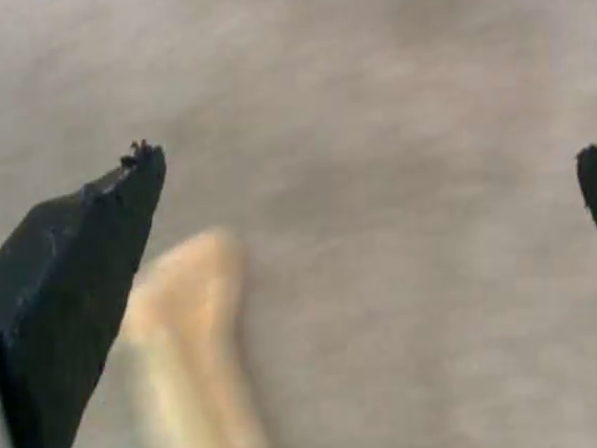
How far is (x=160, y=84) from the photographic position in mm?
402

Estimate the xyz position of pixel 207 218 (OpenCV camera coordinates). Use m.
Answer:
(-0.066, -0.003, 0.386)

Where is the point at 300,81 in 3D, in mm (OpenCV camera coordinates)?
(2, -87, 411)

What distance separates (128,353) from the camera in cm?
36.5

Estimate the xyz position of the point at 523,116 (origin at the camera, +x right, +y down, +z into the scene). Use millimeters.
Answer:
(193, -68, 423)

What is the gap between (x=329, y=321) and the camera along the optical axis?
14.95 inches

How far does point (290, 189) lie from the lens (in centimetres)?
39.5

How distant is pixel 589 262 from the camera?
15.88 inches

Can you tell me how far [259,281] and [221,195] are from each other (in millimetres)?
56

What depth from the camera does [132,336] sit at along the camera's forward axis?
366 millimetres

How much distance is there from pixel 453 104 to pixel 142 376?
0.286 meters

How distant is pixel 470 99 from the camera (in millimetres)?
421

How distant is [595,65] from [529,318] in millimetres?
190

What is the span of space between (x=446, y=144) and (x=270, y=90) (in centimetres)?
14.7

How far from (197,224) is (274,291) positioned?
6.7 centimetres

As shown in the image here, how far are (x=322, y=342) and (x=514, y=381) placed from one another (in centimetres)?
14.6

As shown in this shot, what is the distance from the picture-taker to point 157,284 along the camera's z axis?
0.365 m

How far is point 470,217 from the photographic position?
403 mm
